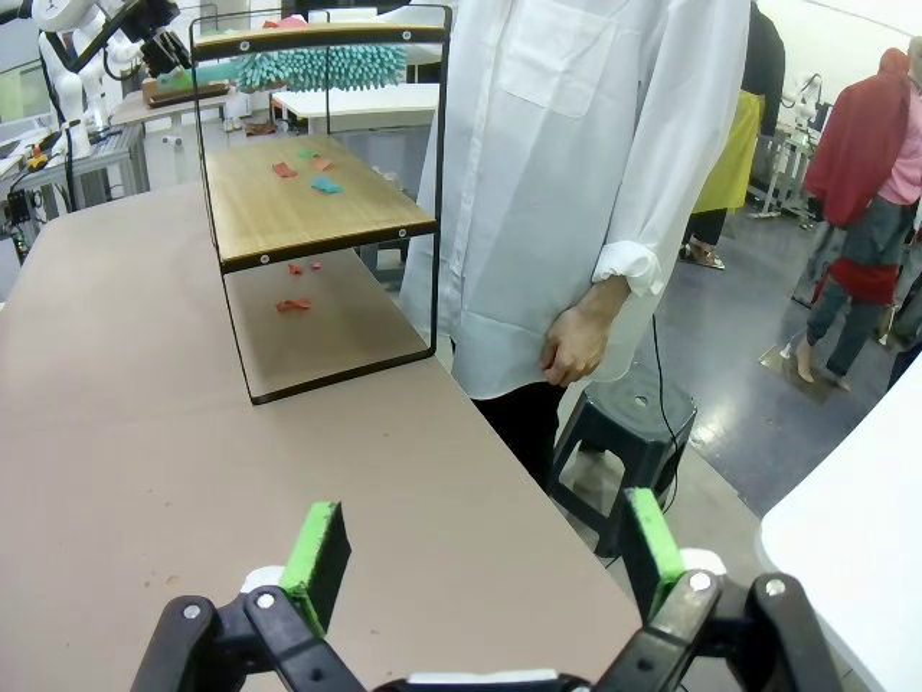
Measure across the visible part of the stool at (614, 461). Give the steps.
Real size ~ 45.4 cm
Opposite edges: (584, 522), (657, 375)
Size in pixels = sqrt((657 - 584)**2 + (522 - 375)**2) = 164 px
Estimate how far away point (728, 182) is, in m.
2.256
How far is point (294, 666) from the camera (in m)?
0.073
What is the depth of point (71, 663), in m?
0.261
